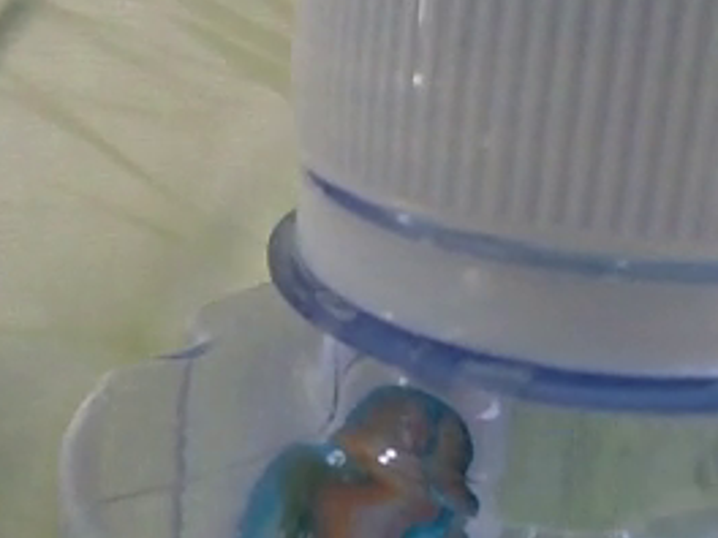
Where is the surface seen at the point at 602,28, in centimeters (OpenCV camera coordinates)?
(1.4, -1.4, 5.9)

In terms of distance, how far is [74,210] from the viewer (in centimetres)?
40.2

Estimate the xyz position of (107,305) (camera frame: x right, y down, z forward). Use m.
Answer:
(-0.093, 0.014, 0.416)

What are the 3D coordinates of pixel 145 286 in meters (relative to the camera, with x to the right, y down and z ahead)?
(-0.081, 0.007, 0.424)

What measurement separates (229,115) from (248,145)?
1.5 centimetres

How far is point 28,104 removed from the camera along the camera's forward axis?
38.4 centimetres

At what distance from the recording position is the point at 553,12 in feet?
0.20

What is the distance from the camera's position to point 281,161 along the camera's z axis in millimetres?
422

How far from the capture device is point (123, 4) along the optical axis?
1.224 feet

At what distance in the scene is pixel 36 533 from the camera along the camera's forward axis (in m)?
0.37

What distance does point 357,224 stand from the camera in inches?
2.83

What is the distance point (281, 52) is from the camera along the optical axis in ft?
1.28

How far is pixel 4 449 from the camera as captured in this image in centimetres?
37.7
